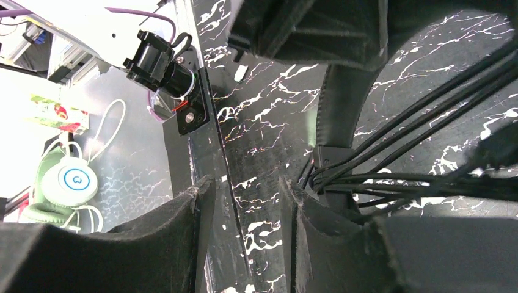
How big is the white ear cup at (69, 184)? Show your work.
Real size ≈ 9.8 cm
Opposite edges: (54, 165), (85, 203)
Size in the image = √((85 - 54)² + (203 - 165)²) = 49 px
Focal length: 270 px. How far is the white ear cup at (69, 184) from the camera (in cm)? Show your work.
Distance from the camera = focal length · real size / size in the image = 270 · 9.8 / 49 = 54.0 cm
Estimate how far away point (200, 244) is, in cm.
10.7
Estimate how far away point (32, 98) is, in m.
0.616
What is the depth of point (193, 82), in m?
0.505
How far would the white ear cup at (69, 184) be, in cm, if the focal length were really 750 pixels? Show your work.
Distance from the camera = focal length · real size / size in the image = 750 · 9.8 / 49 = 150.0 cm
